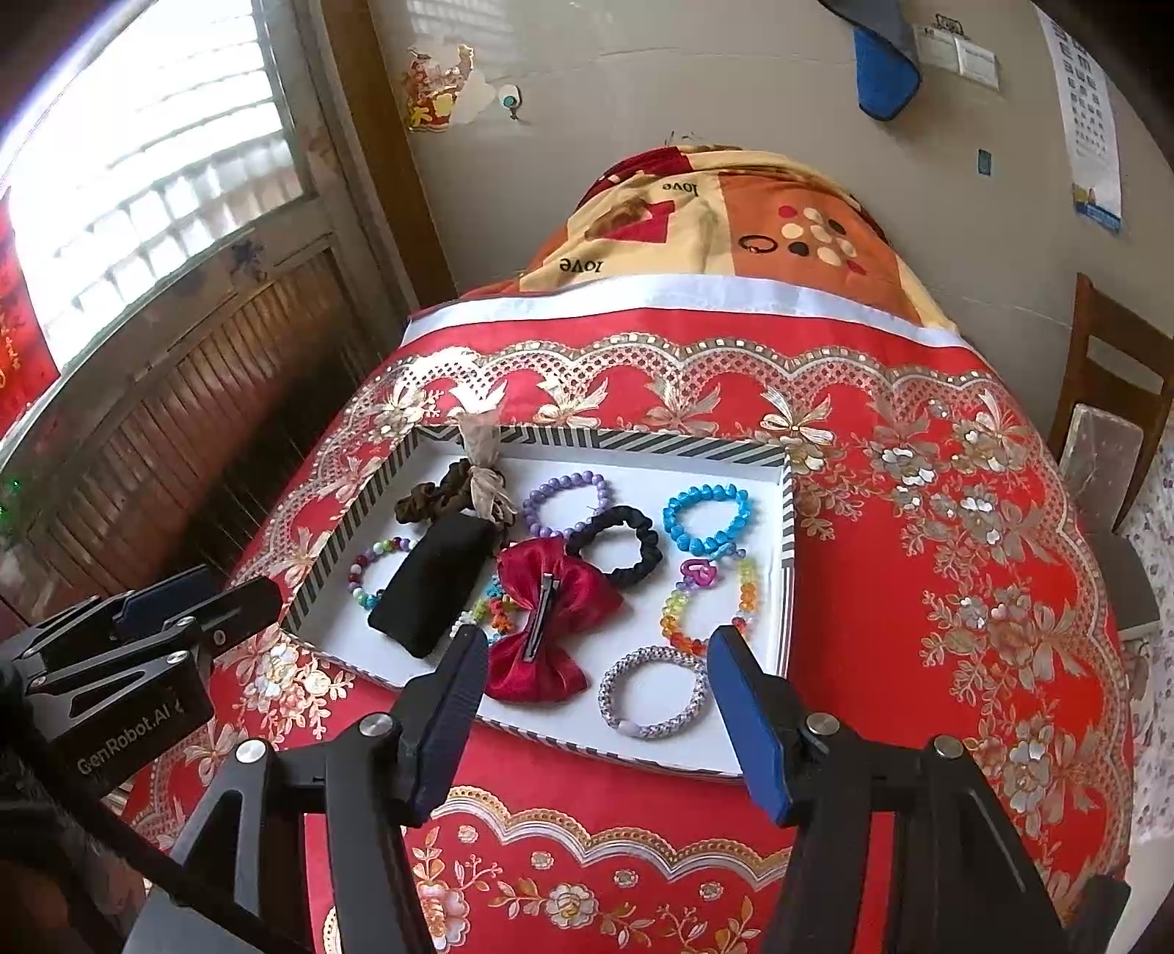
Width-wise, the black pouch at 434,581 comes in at 5.1 centimeters.
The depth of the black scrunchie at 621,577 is 28.7 centimeters.
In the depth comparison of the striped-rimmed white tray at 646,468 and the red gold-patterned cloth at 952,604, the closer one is the red gold-patterned cloth.
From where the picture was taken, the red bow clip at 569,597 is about 27.1 centimeters away.
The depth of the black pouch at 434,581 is 28.2 centimeters.
